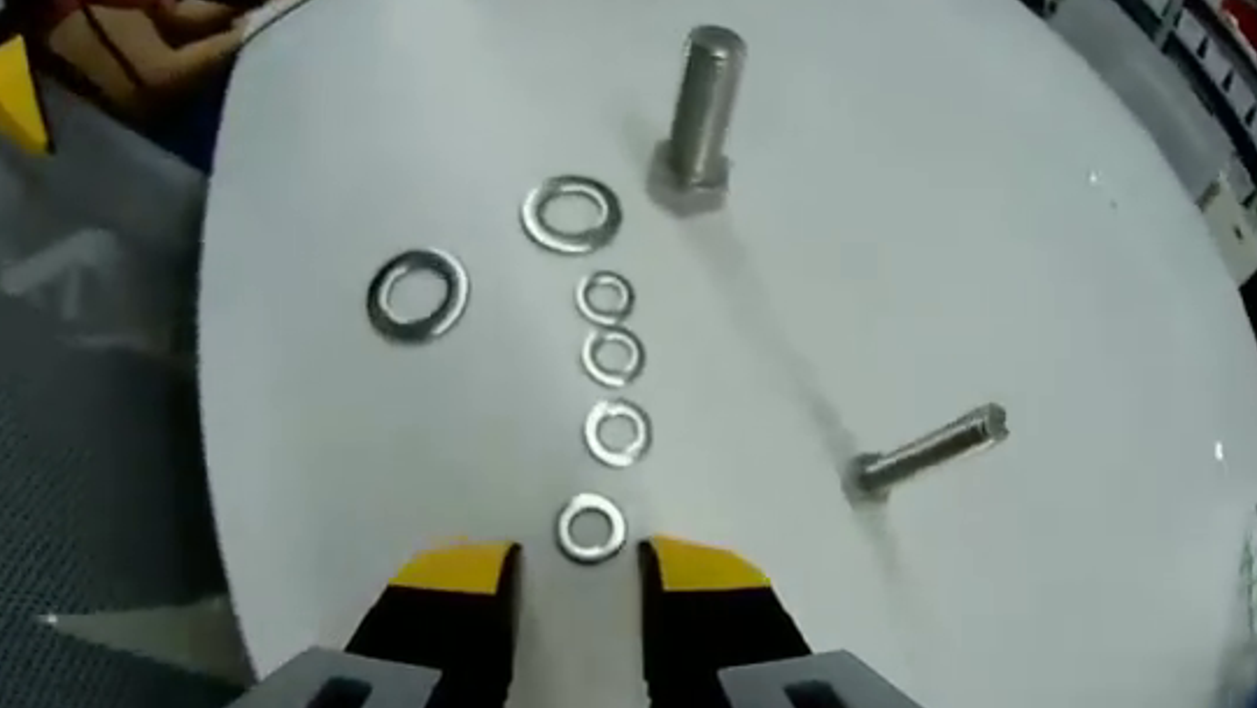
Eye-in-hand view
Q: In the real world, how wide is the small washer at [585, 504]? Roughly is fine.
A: About 2 cm.
